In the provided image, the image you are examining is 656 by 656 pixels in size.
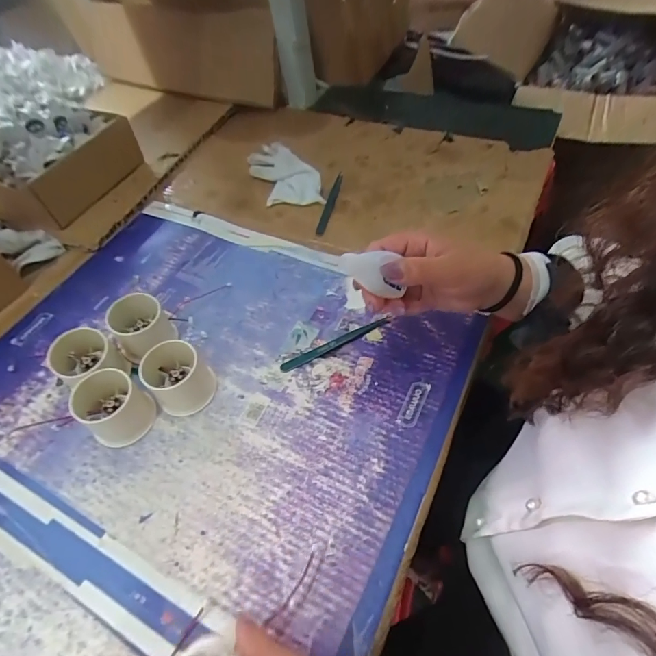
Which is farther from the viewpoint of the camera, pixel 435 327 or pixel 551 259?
pixel 435 327

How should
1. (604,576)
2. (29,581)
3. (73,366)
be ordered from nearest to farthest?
(604,576) < (29,581) < (73,366)

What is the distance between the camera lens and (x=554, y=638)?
20.9 centimetres

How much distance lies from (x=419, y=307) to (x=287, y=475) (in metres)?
0.180

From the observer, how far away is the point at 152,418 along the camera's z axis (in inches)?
15.17

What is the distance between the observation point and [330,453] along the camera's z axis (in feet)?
1.163

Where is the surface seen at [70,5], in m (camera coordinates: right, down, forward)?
(-0.514, -0.644, 0.822)

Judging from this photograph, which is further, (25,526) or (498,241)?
(498,241)

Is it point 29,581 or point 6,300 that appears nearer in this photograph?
point 29,581

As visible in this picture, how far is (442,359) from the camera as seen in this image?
397mm

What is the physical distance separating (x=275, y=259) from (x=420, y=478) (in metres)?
0.297

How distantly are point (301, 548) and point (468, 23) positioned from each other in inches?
58.30

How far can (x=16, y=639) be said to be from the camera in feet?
0.968

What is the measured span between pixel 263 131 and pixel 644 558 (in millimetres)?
706

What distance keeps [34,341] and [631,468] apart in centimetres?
53.3

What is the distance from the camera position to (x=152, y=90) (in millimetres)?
821

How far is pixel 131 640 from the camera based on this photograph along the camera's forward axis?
0.288 meters

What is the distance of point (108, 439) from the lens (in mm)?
374

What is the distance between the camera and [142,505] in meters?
0.343

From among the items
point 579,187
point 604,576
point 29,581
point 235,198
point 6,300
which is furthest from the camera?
point 579,187

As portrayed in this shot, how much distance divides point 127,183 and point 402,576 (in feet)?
1.933

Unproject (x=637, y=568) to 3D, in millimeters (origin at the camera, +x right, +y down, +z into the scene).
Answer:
(149, 115, 198)

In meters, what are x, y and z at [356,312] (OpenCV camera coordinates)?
(0.030, -0.016, 0.441)
